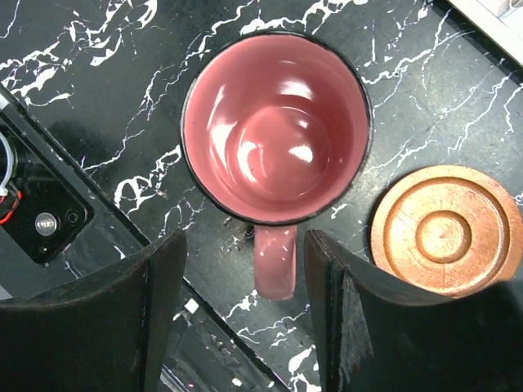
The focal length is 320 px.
Input: With the least rotation, the arm should get the brown saucer at (x=447, y=229) off the edge of the image. Should the camera yaw left or right?
Output: left
Input: Would rotating the camera to the right push the brown saucer at (x=447, y=229) further from the centre of view?
Output: no
